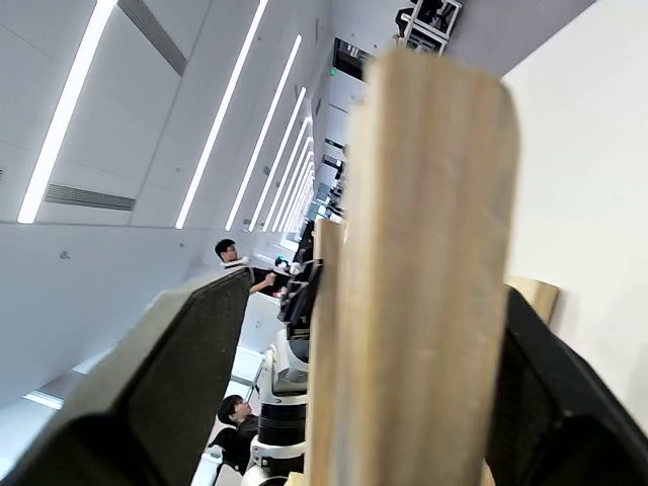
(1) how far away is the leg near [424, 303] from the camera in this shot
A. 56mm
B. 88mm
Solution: A.
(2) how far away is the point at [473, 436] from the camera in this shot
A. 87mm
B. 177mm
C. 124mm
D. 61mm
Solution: D.
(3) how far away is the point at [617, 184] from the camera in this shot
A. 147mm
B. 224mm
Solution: B.
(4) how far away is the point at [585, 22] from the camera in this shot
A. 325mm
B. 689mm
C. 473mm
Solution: A.
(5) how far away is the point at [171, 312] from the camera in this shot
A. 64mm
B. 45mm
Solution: A.
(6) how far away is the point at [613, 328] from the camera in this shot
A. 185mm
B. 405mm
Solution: A.
